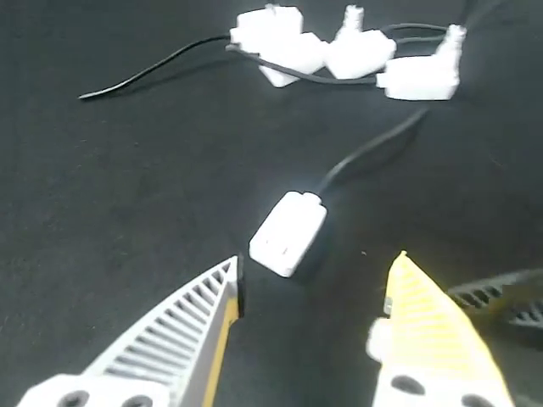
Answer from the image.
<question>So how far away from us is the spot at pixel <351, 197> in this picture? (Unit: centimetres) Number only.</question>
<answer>27.1</answer>
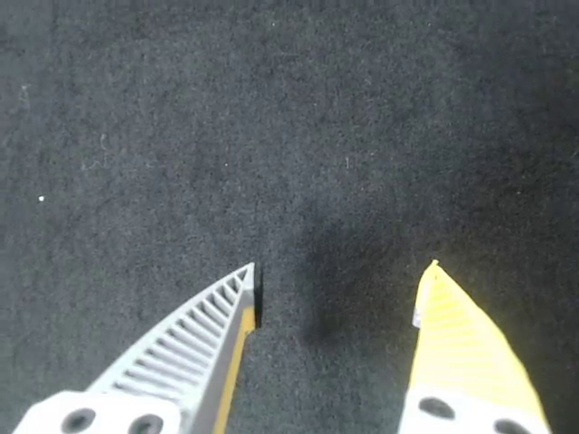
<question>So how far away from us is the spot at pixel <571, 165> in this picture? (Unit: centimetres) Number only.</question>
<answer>13.9</answer>
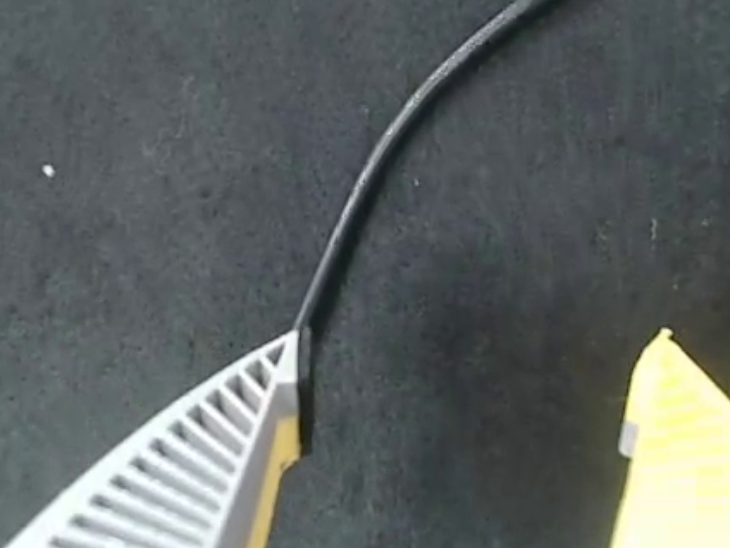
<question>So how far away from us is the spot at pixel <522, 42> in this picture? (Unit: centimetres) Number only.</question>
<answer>15.9</answer>
